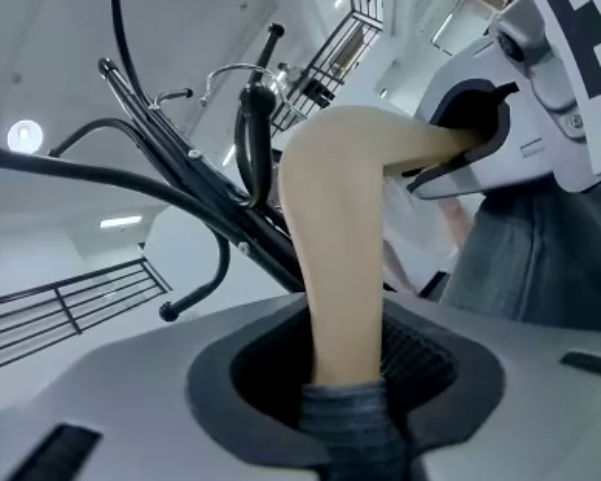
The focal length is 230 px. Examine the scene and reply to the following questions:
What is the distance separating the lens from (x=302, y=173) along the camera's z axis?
0.350ft

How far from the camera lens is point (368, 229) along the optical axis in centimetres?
10.1

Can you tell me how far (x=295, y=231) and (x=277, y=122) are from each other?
16.273 ft

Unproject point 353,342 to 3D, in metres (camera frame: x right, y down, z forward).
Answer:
(0.019, 0.041, 0.090)

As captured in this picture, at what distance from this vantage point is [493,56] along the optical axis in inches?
2.86

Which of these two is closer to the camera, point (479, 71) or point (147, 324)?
point (479, 71)

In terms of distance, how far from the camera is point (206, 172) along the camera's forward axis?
20.2cm

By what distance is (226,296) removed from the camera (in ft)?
10.65

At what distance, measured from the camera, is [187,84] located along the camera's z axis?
4166 mm

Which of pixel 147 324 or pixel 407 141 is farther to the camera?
pixel 147 324

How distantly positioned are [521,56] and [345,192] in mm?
111

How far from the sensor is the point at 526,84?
0.212 ft

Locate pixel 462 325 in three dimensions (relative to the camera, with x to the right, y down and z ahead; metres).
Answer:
(0.055, 0.033, 0.072)

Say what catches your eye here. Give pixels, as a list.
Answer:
- dark grey garment [572,248]

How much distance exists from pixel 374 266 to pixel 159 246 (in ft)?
13.73

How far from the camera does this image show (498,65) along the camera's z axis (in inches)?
2.88

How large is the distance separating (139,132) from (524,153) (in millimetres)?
339

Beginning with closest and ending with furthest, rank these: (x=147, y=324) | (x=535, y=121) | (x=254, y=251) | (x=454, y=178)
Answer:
(x=535, y=121) → (x=454, y=178) → (x=254, y=251) → (x=147, y=324)
